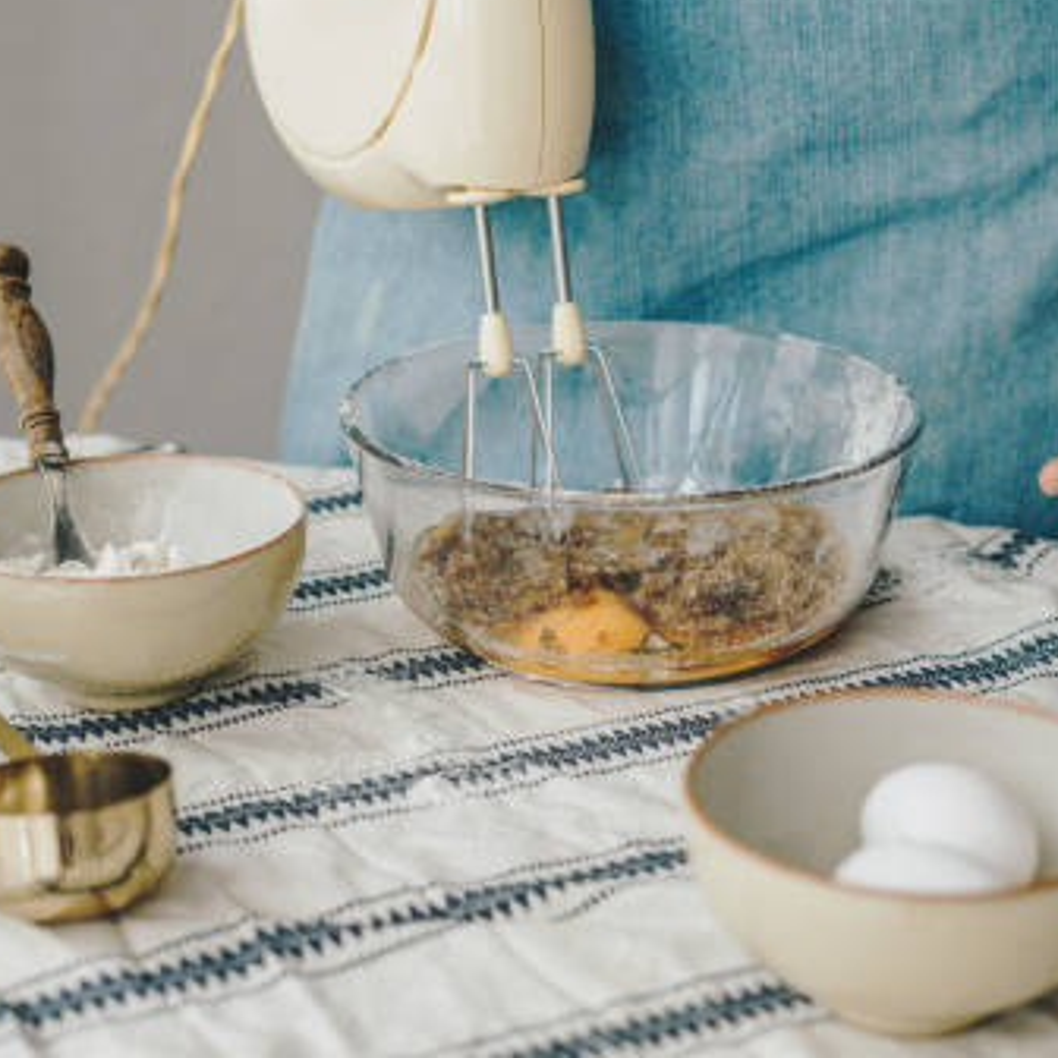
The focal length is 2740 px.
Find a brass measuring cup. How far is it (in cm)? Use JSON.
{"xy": [61, 826], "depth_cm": 86.4}
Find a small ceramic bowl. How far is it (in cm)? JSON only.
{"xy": [902, 936], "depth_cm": 78.5}
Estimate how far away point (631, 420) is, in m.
1.210
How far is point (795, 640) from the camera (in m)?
1.044
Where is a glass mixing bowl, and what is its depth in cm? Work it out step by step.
Position in the image: (659, 543)
Opposite edges: (369, 511), (898, 480)
Size in the image = √((898 - 369)² + (511 - 480)²) = 530 px
True size ≈ 20.0 cm
Distance = focal length × true size / size in the image = 2740 × 20.0 / 530 = 103.4 cm
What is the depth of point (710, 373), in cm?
119.7
